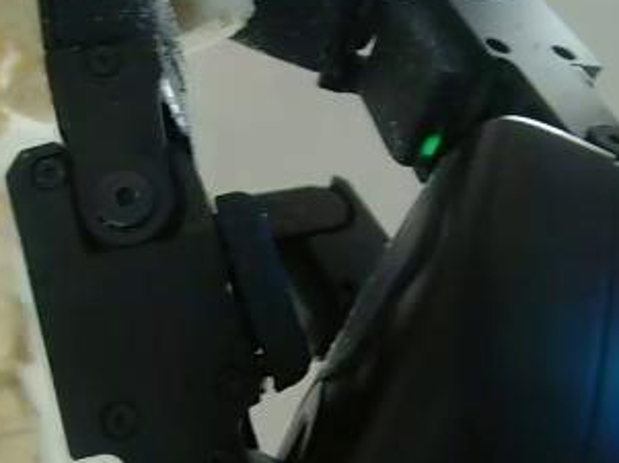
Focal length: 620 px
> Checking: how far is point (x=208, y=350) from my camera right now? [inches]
around 2.7 inches
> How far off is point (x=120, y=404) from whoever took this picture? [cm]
around 6.7 centimetres
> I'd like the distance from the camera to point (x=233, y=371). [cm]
around 6.9 centimetres
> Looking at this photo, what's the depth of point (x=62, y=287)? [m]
around 0.069 metres
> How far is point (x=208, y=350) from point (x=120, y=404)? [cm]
around 1.1 centimetres
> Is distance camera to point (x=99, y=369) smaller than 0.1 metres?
yes
